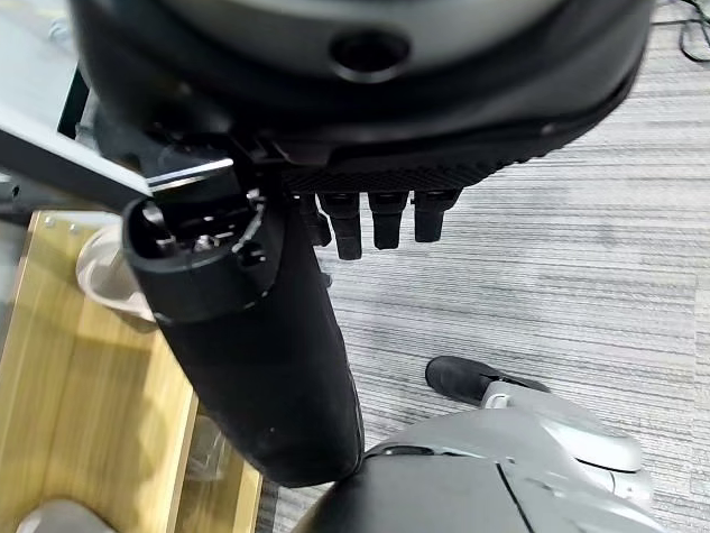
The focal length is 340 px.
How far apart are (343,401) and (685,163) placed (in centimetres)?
74.5

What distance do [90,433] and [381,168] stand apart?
0.516 meters

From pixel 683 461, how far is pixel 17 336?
2.856ft

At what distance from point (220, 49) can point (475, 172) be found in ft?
0.148

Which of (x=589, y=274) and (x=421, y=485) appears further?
(x=589, y=274)

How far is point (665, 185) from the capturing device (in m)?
0.554

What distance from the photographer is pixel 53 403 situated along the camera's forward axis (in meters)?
0.393

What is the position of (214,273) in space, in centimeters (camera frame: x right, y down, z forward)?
(-2.2, 0.1, 5.3)

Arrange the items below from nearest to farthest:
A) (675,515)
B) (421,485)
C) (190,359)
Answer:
(190,359)
(421,485)
(675,515)

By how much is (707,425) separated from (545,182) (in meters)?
0.436

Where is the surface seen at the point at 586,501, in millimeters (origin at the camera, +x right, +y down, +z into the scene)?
(78, 79, 111)

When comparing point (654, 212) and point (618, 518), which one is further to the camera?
point (654, 212)

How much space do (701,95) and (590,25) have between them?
80.0 cm

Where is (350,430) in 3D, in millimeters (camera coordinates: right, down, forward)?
(-1, 41, 84)

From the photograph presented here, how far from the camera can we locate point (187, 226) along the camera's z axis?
0.185 ft

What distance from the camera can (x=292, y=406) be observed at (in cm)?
7.0

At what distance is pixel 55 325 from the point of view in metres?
0.395

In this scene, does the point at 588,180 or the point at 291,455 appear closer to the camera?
the point at 291,455

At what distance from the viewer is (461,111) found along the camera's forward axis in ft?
0.154

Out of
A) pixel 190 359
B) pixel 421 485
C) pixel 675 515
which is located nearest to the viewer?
pixel 190 359

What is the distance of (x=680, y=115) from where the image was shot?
56.9 cm

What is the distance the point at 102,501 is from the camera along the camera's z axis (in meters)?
0.377

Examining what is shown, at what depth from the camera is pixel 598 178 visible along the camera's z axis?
587 mm
